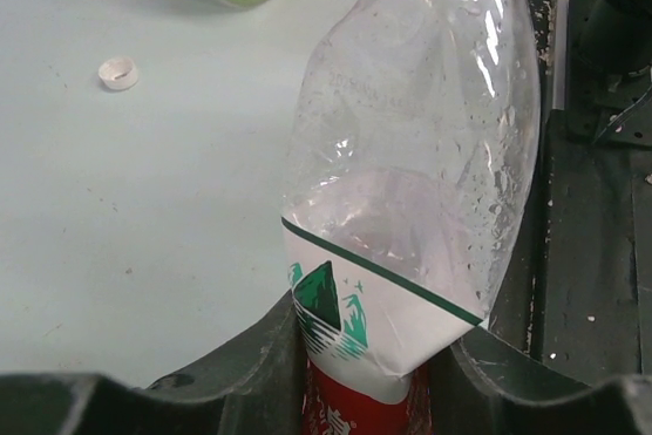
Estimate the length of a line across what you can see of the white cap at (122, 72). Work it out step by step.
Actual span ≈ 3.1 cm
Edges: (103, 81), (135, 66)
Span in pixels = √((135 - 103)² + (81 - 66)²) = 35 px
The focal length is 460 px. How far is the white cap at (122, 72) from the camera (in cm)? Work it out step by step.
Distance = focal length × actual span / span in pixels = 460 × 3.1 / 35 = 40.7 cm
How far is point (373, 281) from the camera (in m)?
0.102
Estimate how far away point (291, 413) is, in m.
0.100
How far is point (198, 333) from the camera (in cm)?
29.6
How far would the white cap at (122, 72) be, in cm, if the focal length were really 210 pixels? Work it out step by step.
Distance = focal length × actual span / span in pixels = 210 × 3.1 / 35 = 18.6 cm
